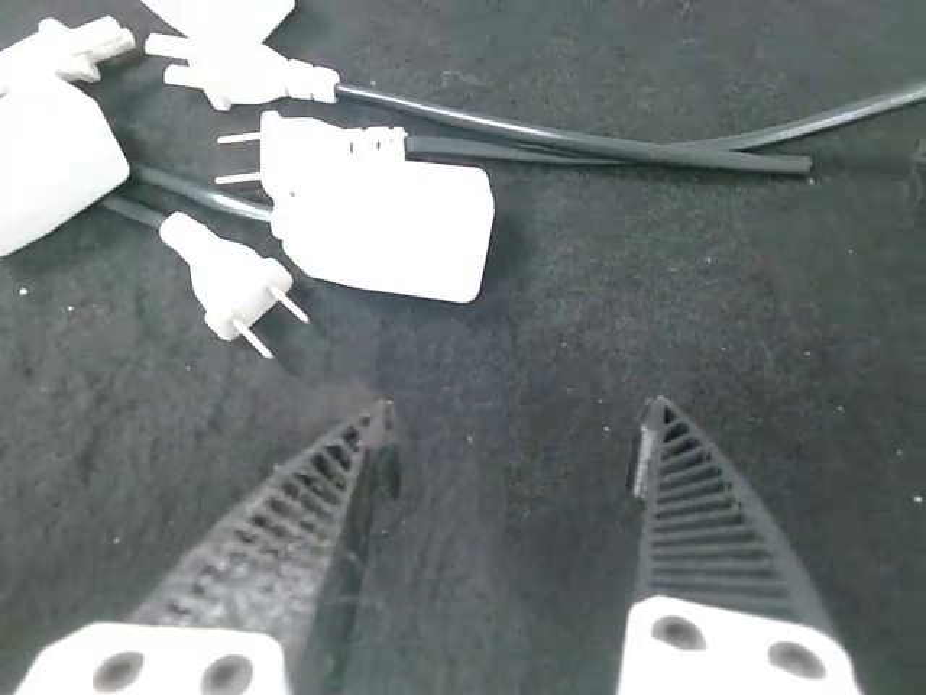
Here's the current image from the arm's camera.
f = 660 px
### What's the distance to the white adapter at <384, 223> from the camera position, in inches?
About 6.5 in.

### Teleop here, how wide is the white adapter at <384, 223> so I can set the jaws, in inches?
About 1.3 in.

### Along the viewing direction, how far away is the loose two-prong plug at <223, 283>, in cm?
About 17.3 cm.

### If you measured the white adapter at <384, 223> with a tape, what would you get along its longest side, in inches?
About 2.3 in.

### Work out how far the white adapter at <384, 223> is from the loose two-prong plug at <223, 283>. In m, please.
About 0.046 m.

